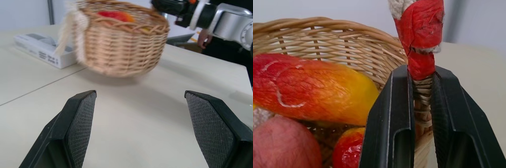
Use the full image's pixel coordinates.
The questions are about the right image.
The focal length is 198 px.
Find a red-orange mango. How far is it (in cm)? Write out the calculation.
Position in the image: (306, 89)
Edge pixels: (304, 119), (313, 60)
Span in the image = sqrt((313 - 304)^2 + (119 - 60)^2) = 60 px
Physical span ≈ 4.8 cm
Distance = focal length * physical span / span in the image = 198 * 4.8 / 60 = 15.8 cm
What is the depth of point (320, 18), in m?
0.191
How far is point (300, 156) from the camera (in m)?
0.135
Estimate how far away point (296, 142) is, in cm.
14.4
